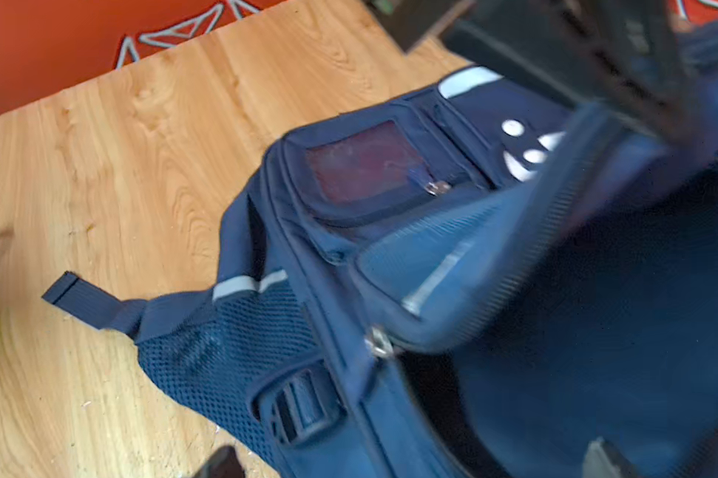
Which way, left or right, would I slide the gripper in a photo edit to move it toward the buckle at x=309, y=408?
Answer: left
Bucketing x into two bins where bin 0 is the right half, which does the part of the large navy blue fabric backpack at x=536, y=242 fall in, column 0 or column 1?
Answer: column 0
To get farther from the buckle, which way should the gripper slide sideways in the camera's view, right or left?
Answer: right
